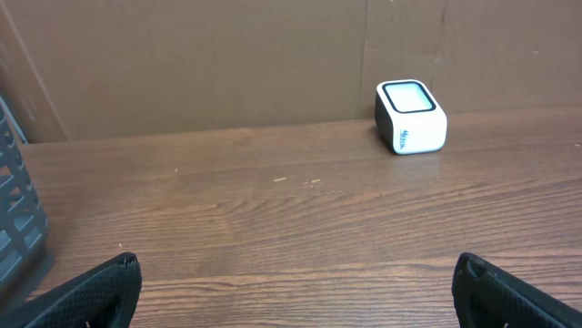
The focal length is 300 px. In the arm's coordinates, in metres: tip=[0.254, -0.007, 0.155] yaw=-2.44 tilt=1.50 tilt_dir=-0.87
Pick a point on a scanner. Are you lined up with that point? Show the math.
Scanner: at (411, 117)
Where the gripper would land if lowered vertically: below the image
Offset right in the image ≈ 0.184 m
Offset up in the image ≈ 0.374 m
Image right, in the arm's axes = (cos(yaw), sin(yaw)) = (cos(-2.44), sin(-2.44)) = (-0.764, -0.645)
Image up, in the arm's axes = (-sin(yaw), cos(yaw)) = (0.645, -0.764)
Move = offset right * image right + offset up * image up = 0.184 * (-0.764, -0.645) + 0.374 * (0.645, -0.764) = (0.101, -0.404) m
Goal = tip + move = (0.254, -0.007) + (0.101, -0.404) = (0.355, -0.411) m
Distance to move = sqrt(0.101^2 + (-0.404)^2) = 0.416 m
Lined up (within 0.02 m)? 0.416 >= 0.02, so no
